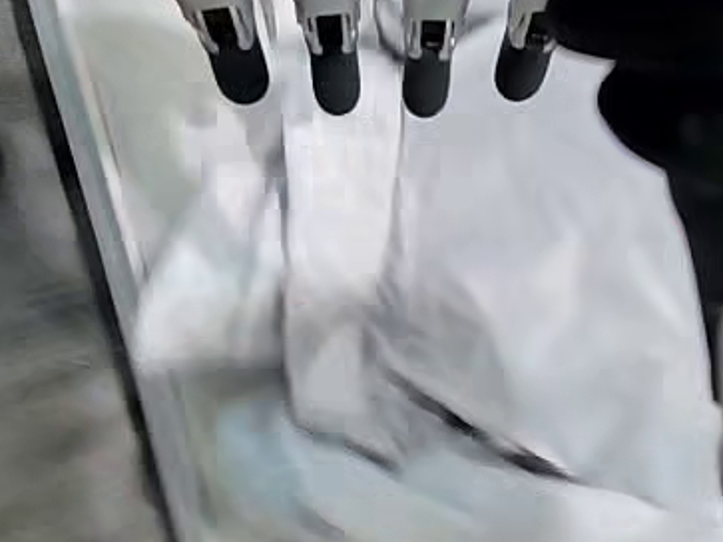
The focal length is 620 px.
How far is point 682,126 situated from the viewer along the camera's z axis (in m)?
0.063

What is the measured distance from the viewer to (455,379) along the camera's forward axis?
28.1cm

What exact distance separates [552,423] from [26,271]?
49.5 centimetres

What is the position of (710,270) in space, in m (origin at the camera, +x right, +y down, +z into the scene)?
(0.043, 0.000, 0.073)

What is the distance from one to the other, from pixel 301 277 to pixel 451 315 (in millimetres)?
68

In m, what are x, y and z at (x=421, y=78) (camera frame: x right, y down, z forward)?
(0.017, -0.053, 0.170)

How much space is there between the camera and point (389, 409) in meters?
0.286

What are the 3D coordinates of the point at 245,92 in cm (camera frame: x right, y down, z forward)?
(-3.0, -4.7, 16.7)

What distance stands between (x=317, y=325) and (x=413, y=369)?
0.047 meters

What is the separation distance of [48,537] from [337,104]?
23.37 inches

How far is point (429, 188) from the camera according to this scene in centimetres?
26.8

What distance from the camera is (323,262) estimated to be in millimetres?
276

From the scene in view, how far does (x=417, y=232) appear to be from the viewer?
0.270 m

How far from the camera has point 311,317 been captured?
0.919ft

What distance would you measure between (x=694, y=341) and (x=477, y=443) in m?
0.156

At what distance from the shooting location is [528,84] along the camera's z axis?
0.168m

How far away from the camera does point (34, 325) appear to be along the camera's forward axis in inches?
23.52
